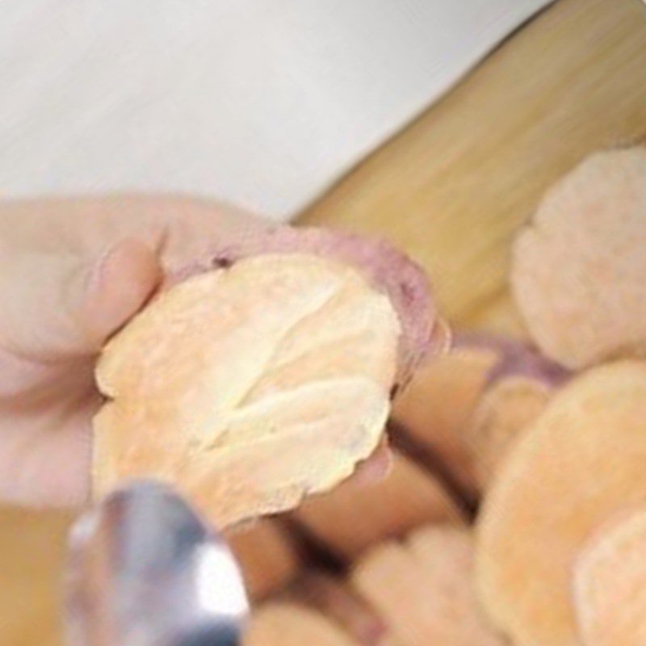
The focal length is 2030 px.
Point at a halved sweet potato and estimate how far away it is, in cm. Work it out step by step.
Pixel: (263, 372)
Endpoints: (94, 474), (423, 275)
Size in pixels = √((423 - 94)² + (474 - 275)²) = 385 px
Real size ≈ 8.5 cm
Distance = focal length × real size / size in pixels = 2030 × 8.5 / 385 = 44.8 cm
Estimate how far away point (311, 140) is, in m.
0.53
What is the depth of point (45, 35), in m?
0.55
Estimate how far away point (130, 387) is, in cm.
45.3
